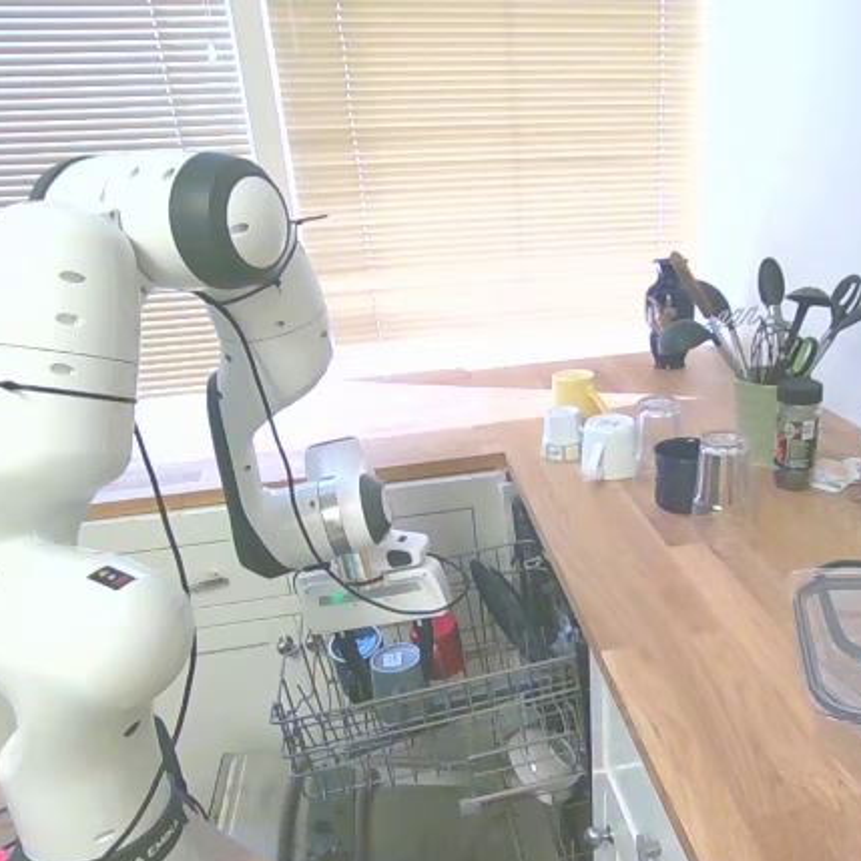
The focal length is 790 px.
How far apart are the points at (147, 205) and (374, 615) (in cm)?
60.4
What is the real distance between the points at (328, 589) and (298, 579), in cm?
4.9
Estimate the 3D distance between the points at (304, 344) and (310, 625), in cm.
44.9
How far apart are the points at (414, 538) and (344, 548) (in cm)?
14.3
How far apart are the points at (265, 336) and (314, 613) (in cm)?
44.0
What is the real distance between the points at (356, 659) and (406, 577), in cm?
15.0
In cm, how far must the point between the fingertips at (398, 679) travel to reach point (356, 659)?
6.5
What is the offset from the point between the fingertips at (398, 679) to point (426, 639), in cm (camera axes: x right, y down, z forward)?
4.3, -6.2, -2.9
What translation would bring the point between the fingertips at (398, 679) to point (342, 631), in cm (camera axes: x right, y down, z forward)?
-7.2, -7.2, -2.6
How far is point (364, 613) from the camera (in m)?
1.050
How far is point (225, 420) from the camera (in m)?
0.805
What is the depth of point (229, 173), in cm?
58.9
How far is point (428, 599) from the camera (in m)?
1.036
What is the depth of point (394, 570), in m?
1.019
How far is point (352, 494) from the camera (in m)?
0.901
